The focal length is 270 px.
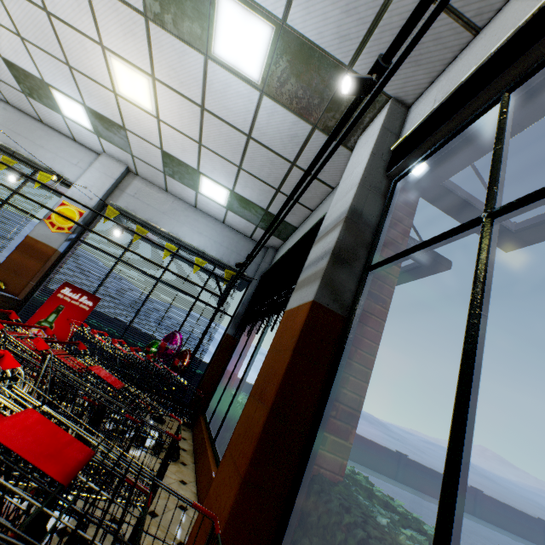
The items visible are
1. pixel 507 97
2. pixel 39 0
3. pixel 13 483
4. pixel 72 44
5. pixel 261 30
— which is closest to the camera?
pixel 13 483

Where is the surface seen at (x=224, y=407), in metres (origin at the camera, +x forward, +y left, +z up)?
(5.31, 0.94, -2.63)

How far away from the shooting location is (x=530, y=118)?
197 centimetres

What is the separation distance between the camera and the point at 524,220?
9.24 feet

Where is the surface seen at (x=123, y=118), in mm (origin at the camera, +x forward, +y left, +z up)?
(5695, 3106, 3213)

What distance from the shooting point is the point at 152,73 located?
441cm

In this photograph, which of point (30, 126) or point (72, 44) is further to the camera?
point (30, 126)

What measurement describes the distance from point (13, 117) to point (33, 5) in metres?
4.10

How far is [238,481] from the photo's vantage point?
1.82 m

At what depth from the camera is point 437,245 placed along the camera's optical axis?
1.80 m

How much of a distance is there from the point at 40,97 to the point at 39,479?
8.57 meters

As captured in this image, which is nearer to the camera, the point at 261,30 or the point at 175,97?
the point at 261,30

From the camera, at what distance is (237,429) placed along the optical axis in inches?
94.3

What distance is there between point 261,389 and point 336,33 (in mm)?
3743

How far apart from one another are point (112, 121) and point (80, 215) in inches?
93.5

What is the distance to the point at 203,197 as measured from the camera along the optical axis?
7.18 metres

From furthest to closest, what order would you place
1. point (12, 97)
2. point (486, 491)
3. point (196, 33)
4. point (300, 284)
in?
point (486, 491) → point (12, 97) → point (196, 33) → point (300, 284)

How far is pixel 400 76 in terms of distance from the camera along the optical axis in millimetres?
3061

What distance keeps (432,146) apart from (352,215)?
0.89m

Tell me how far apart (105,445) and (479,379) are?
5.04 feet

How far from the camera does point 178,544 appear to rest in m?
2.38

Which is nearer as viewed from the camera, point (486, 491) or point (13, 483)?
point (13, 483)

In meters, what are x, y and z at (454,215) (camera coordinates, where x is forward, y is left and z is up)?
(2.97, -1.98, 0.62)
